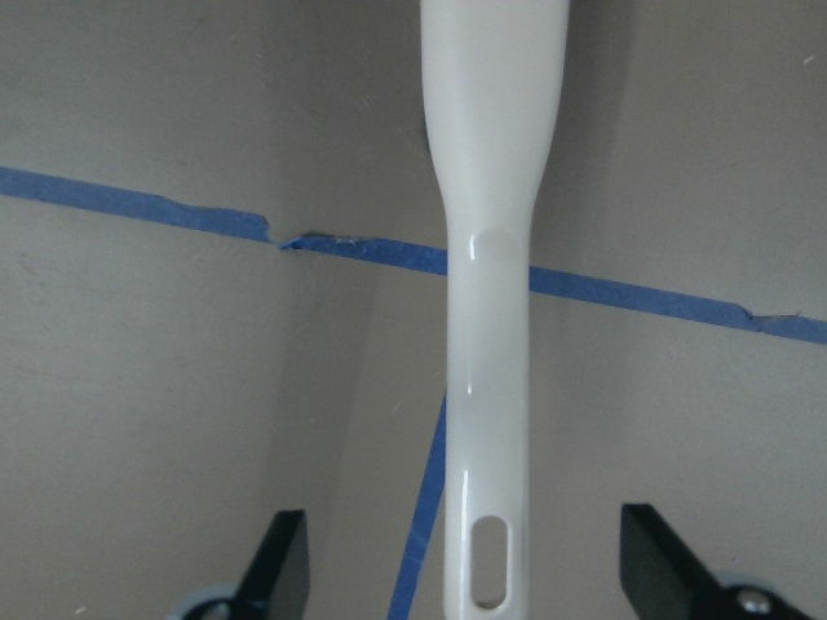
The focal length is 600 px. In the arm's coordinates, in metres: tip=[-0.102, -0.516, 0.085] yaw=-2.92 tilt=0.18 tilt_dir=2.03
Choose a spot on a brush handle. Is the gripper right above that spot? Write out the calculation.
Brush handle: at (492, 52)
Where the gripper would land: (460, 523)
Offset right in the image ≈ 0.011 m
Offset up in the image ≈ 0.122 m
Image right, in the arm's axes = (cos(yaw), sin(yaw)) = (cos(-2.92), sin(-2.92)) = (-0.976, -0.220)
Image up, in the arm's axes = (-sin(yaw), cos(yaw)) = (0.220, -0.976)
Move = offset right * image right + offset up * image up = 0.011 * (-0.976, -0.220) + 0.122 * (0.220, -0.976) = (0.016, -0.121) m
New position = tip + move = (-0.102, -0.516) + (0.016, -0.121) = (-0.086, -0.637) m
Length of the move = sqrt(0.016^2 + (-0.121)^2) = 0.122 m
Lined up (within 0.02 m)? 0.122 >= 0.02, so no
